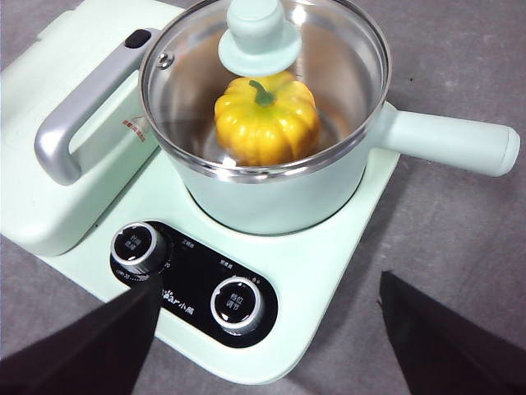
distance gripper fingertips→the small steamer at pixel 271,193 in centimeters?
Answer:
That's about 9.8 centimetres.
Give the straight-line distance between the pumpkin at pixel 266,118 and the tool tip. I need it in centimeters.
Answer:
The pumpkin at pixel 266,118 is 16.3 centimetres away.
